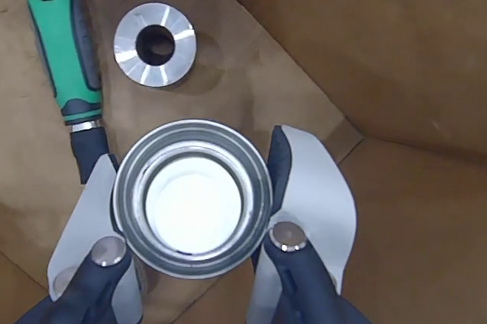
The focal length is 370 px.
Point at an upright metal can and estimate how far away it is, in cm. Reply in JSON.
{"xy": [192, 208], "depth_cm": 9.0}
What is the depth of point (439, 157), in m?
0.162
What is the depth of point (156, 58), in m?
0.182
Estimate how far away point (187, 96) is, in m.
0.229
